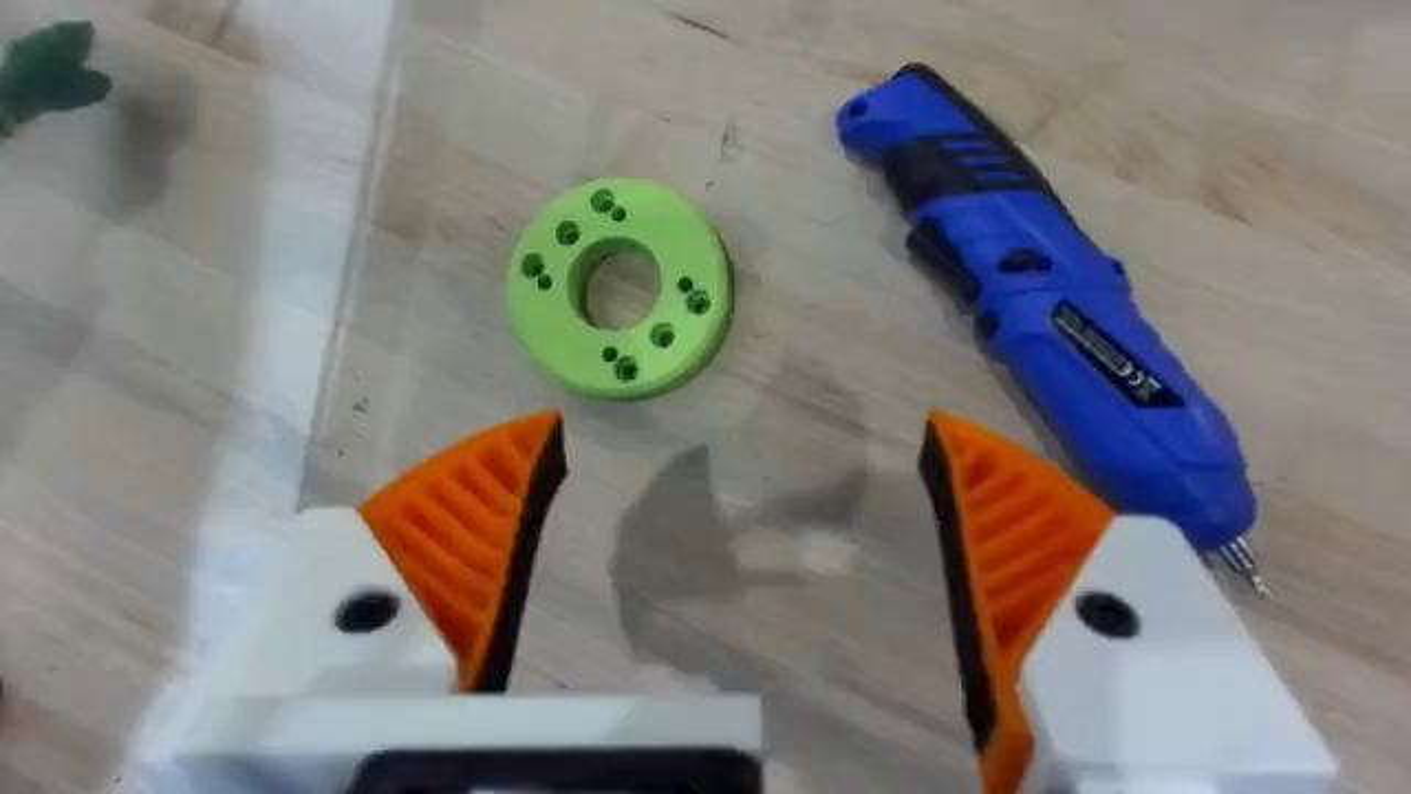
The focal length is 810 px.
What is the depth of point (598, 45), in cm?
35.2
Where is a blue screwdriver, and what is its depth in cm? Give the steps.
Pixel: (1059, 331)
Opposite edges: (881, 82), (1260, 578)
Size in the image = sqrt((1260 - 881)^2 + (578 - 82)^2) = 624 px
Actual size: about 22.7 cm
Distance = focal length * actual size / size in the image = 810 * 22.7 / 624 = 29.5 cm
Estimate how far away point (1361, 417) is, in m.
0.297
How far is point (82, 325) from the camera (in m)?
0.367
